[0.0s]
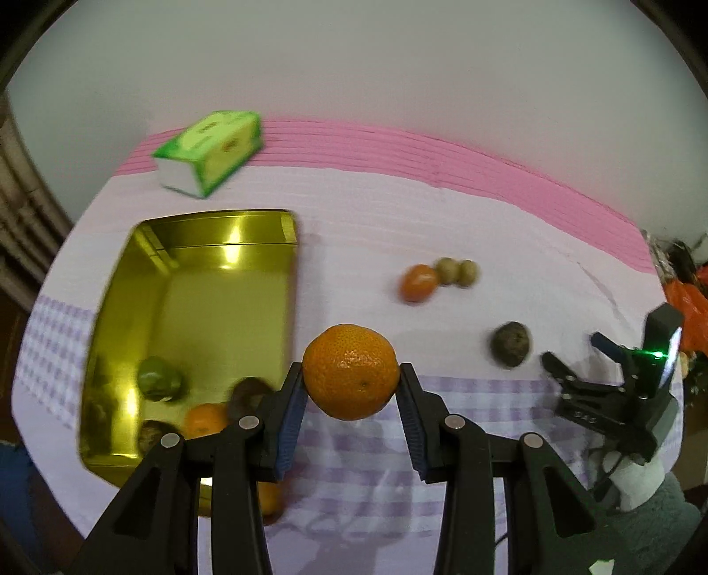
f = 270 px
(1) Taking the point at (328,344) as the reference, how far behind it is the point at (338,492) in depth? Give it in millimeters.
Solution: The point at (338,492) sits 61 mm further back.
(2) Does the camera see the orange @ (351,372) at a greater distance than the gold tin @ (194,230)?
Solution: No
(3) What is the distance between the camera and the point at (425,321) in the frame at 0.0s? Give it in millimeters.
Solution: Somewhere near 238 mm.
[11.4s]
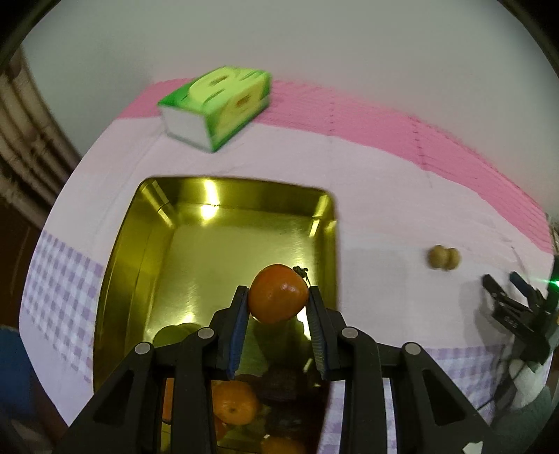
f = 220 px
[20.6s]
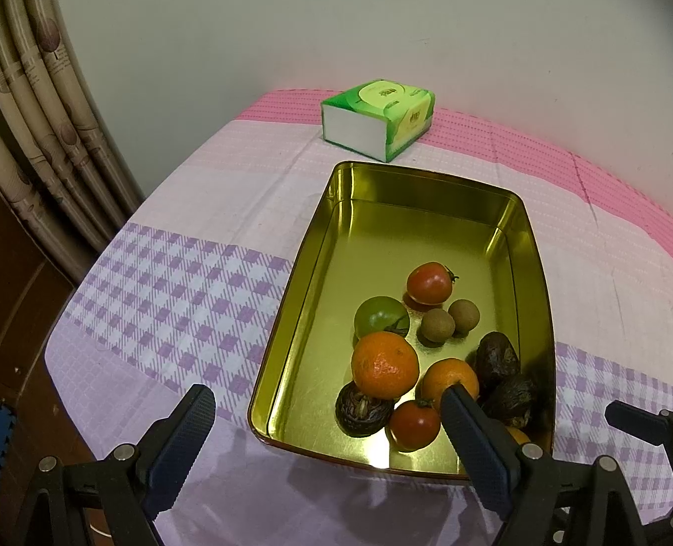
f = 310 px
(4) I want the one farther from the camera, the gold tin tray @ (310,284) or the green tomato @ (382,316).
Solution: The gold tin tray lies farther out.
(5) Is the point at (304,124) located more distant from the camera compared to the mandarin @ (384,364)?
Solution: Yes
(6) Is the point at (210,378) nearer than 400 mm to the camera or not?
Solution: Yes
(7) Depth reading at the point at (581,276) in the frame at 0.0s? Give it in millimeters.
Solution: I'd estimate 289 mm.
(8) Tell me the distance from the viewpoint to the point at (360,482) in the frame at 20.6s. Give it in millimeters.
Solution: Maybe 158 mm.
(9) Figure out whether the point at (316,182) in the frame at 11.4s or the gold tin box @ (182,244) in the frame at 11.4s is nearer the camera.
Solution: The gold tin box @ (182,244) in the frame at 11.4s, it seems.
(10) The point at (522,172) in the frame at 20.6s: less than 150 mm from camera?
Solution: No
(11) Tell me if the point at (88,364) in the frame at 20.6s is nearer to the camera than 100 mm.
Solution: No
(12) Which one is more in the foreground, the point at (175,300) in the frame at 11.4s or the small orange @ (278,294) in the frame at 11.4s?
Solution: I'd say the small orange @ (278,294) in the frame at 11.4s.
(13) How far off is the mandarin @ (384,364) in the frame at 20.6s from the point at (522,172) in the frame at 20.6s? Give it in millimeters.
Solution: 358 mm
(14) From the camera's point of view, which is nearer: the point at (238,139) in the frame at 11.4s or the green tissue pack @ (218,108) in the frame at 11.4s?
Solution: The green tissue pack @ (218,108) in the frame at 11.4s, by the look of it.
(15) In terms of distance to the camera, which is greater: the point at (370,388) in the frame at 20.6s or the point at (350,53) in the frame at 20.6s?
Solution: It's the point at (350,53) in the frame at 20.6s.
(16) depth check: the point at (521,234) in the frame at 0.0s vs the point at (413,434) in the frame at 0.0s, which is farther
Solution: That would be the point at (521,234) in the frame at 0.0s.
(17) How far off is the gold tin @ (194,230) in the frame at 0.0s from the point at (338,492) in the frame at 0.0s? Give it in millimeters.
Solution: Straight line: 261 mm.
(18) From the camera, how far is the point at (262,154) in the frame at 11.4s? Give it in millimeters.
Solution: Somewhere near 249 mm.
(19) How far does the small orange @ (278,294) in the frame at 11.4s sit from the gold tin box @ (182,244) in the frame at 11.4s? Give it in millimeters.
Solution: It's about 132 mm.
